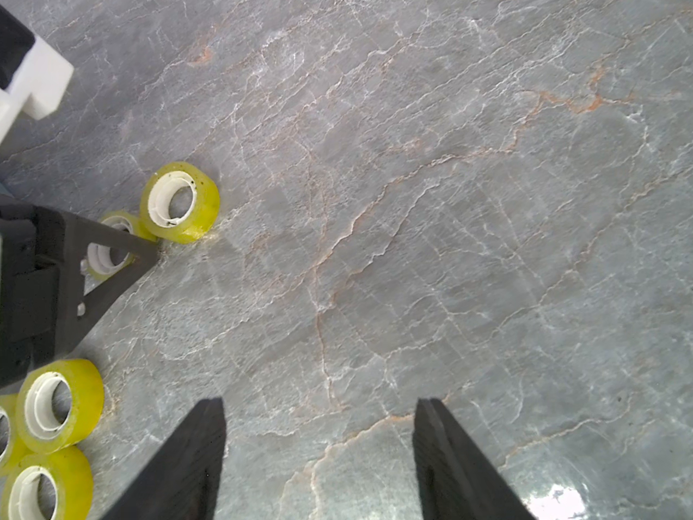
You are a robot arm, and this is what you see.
* **depth reading for the yellow-green tape roll at pixel 176,177:** 24.4 centimetres
* **left/right shift for the yellow-green tape roll at pixel 176,177:** Left 9.4 centimetres
